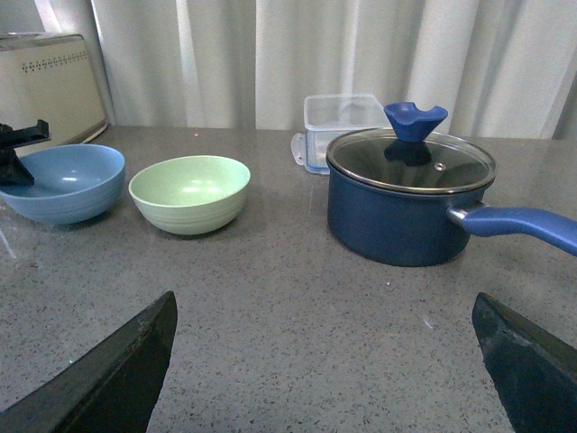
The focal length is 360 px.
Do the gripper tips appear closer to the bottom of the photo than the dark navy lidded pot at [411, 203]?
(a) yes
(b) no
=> a
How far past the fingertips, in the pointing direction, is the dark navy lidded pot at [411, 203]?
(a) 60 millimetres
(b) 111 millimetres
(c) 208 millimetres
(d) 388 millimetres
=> c
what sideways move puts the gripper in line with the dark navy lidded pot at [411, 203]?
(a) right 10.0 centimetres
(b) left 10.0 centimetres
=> a
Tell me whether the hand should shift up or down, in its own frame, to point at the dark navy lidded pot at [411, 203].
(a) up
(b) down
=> b
